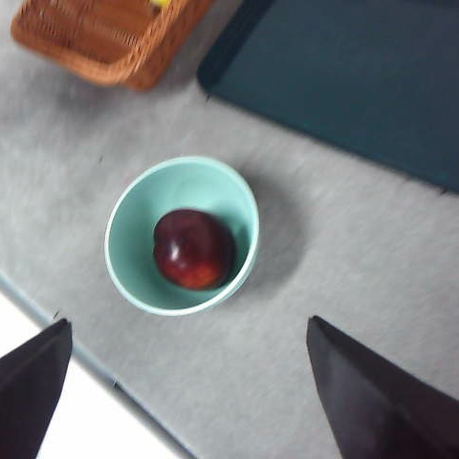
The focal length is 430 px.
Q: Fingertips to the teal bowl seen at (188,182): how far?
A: about 22.9 cm
